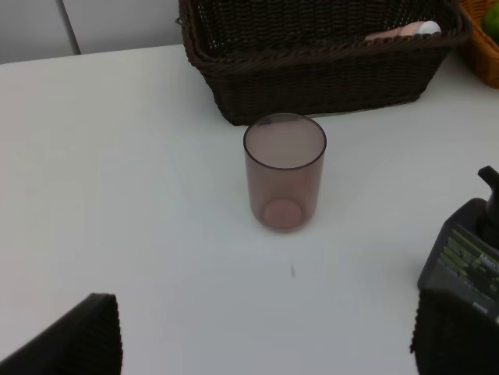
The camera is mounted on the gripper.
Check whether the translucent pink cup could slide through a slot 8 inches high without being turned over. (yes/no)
yes
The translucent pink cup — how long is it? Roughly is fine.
4 inches
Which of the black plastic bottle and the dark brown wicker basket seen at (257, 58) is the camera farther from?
the dark brown wicker basket
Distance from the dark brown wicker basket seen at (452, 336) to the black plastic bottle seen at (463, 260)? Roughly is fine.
11 inches
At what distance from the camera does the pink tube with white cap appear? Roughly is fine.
21 inches
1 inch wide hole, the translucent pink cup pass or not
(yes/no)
no
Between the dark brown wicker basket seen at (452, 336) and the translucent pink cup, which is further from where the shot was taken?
the translucent pink cup
